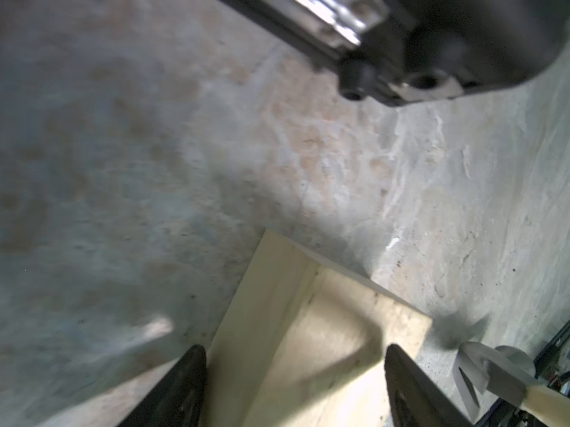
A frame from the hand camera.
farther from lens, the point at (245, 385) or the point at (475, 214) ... the point at (475, 214)
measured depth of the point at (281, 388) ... 7.6 cm
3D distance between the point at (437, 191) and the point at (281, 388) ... 14.2 cm
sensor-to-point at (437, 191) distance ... 15.2 cm
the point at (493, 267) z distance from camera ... 21.4 cm
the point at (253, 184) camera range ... 9.8 cm
